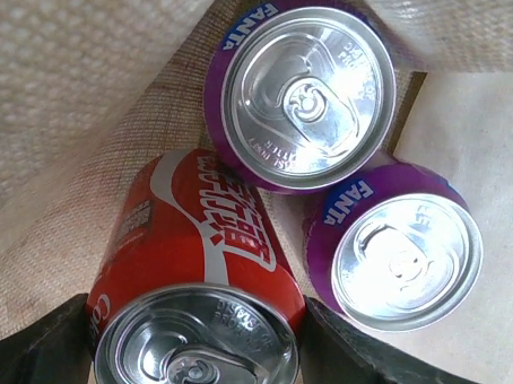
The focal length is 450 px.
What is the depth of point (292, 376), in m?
0.122
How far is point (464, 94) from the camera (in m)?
0.193
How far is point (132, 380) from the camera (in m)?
0.118
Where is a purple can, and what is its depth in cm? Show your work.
Pixel: (394, 252)
Opposite edges: (316, 289), (466, 210)
Span in pixels = √((466 - 316)² + (289 - 210)²) = 170 px
Real span ≈ 5.8 cm
Distance = focal length × real span / span in pixels = 450 × 5.8 / 170 = 15.4 cm
